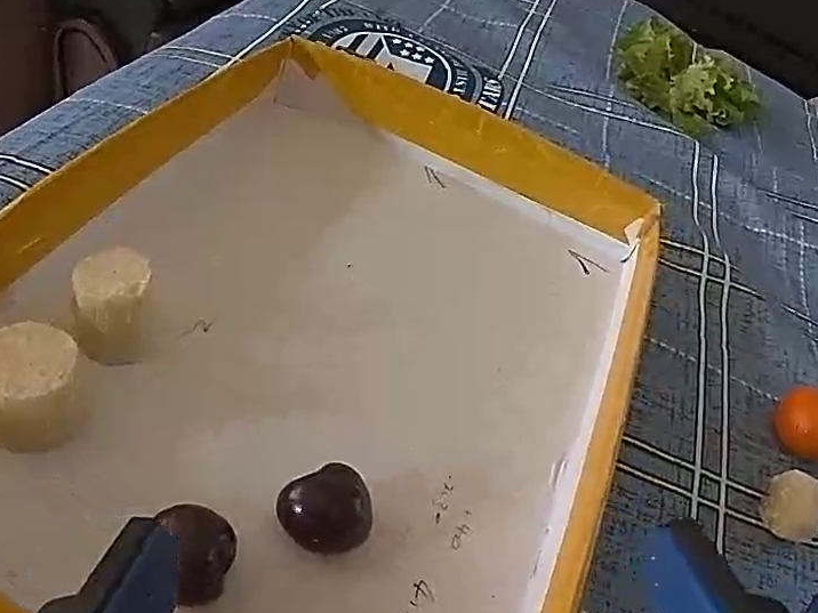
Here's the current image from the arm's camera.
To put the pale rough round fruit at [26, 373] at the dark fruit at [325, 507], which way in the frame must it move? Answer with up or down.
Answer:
down
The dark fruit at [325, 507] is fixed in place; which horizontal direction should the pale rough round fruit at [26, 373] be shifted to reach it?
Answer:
right
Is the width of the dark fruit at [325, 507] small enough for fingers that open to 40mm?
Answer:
yes
